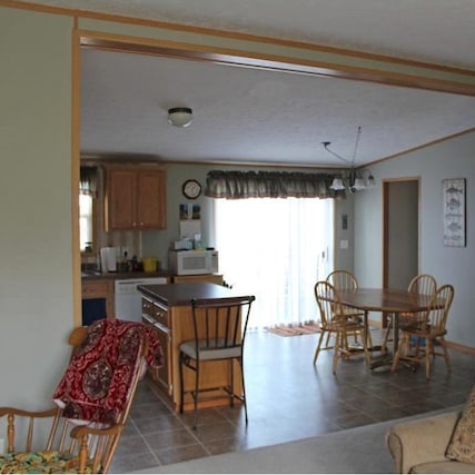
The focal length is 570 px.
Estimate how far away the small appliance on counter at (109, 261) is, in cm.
699.2
